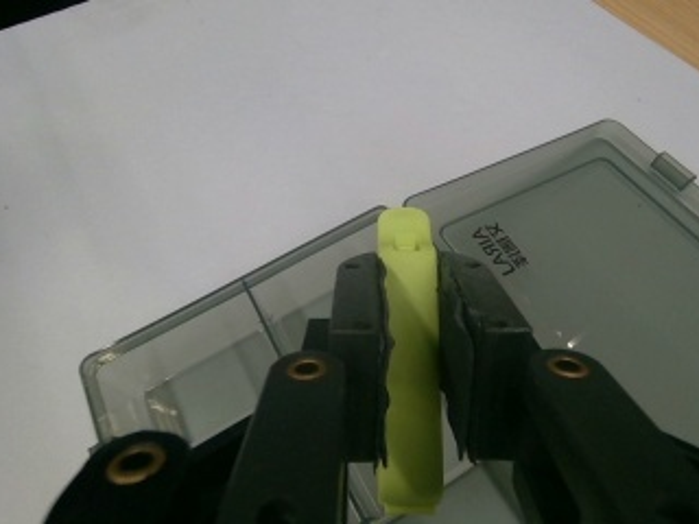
point (239, 365) distance to camera: 20.9cm
point (27, 25) depth estimate: 35.2cm
point (228, 243) camera depth: 24.1cm
